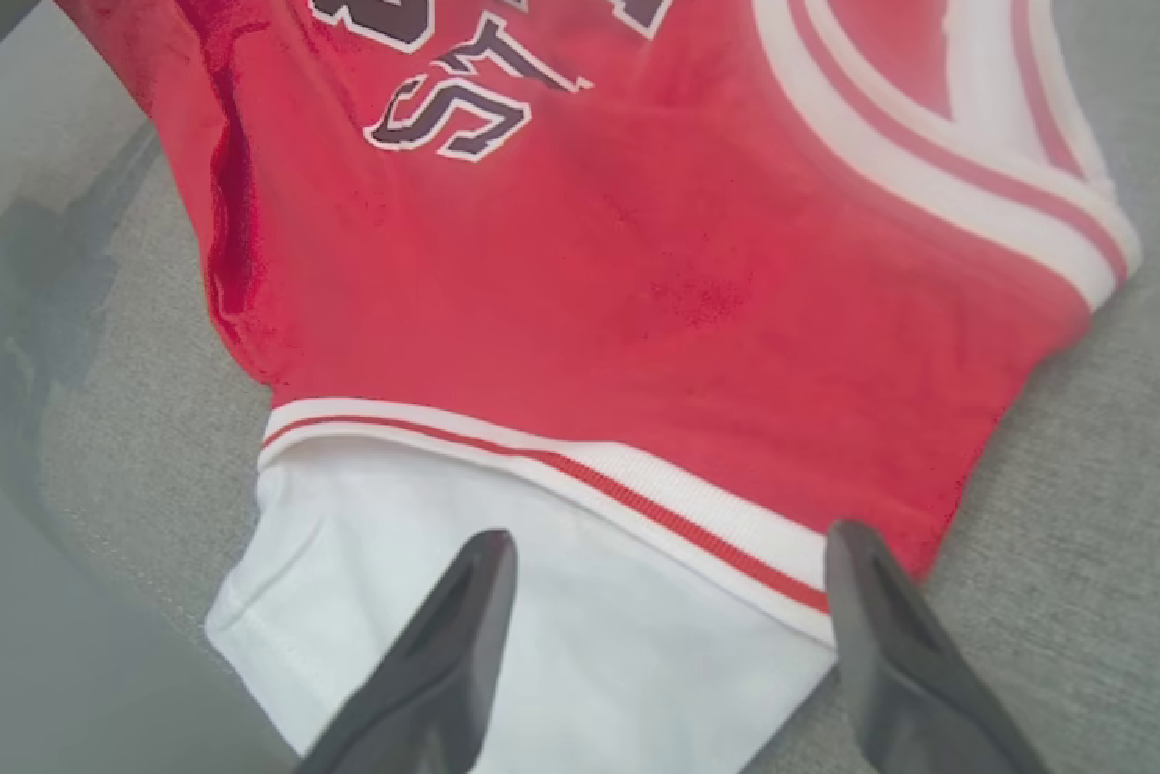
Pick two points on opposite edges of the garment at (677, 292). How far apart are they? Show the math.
Physical size ≈ 19.2 cm
Edge pixels: (269, 423), (1099, 157)
Apparent size = √((1099 − 269)² + (423 − 157)²) = 872 px
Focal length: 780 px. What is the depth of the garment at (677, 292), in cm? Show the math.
Depth = focal length × physical size ÷ apparent size = 780 × 19.2 ÷ 872 = 17.2 cm
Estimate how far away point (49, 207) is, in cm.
31.7
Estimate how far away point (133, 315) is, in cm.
25.8
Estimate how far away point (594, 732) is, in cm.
14.2
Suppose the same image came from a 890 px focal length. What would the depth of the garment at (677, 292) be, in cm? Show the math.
Depth = focal length × physical size ÷ apparent size = 890 × 19.2 ÷ 872 = 19.6 cm
